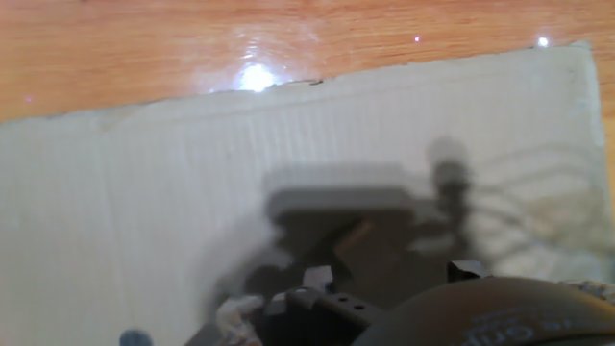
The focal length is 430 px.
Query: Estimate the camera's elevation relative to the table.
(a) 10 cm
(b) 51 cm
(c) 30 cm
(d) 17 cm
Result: c
